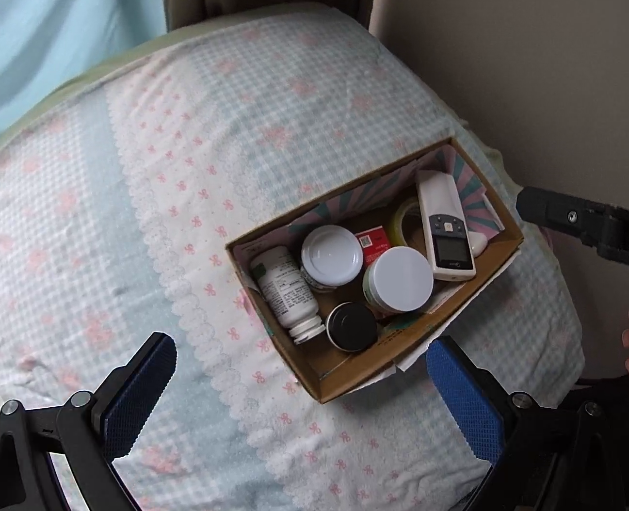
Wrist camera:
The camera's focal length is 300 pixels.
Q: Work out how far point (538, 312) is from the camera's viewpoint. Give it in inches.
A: 15.3 in
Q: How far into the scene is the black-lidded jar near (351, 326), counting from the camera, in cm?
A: 31.5 cm
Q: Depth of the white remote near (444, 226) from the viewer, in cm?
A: 33.1 cm
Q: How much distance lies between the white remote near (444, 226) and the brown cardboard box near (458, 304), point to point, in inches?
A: 3.8 in
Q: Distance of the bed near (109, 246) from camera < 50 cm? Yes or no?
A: yes
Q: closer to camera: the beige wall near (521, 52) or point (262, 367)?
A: point (262, 367)
